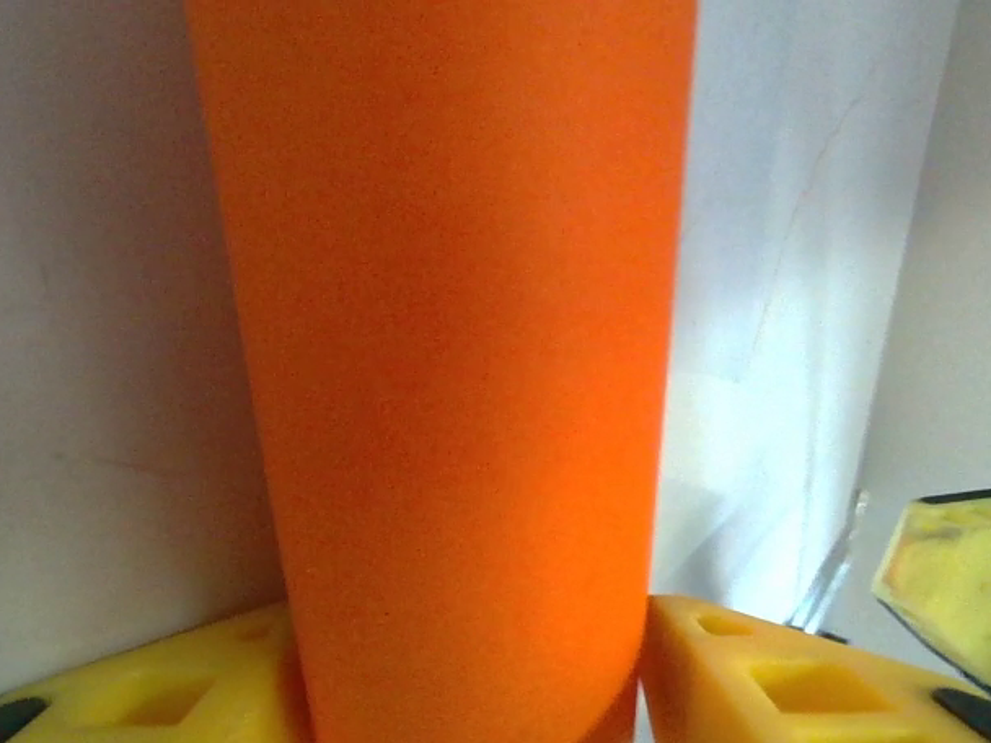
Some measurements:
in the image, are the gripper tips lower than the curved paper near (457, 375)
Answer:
yes
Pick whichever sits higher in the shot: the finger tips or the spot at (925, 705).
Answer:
the finger tips
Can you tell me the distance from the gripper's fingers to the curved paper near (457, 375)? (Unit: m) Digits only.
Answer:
0.050
